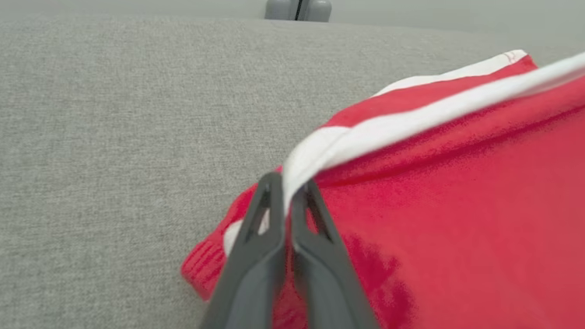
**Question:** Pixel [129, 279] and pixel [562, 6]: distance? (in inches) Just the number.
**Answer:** 37.5

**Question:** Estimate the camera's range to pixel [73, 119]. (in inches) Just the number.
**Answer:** 7.6

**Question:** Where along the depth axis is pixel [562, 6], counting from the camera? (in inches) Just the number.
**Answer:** 30.0

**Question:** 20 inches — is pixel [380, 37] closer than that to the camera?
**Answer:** yes

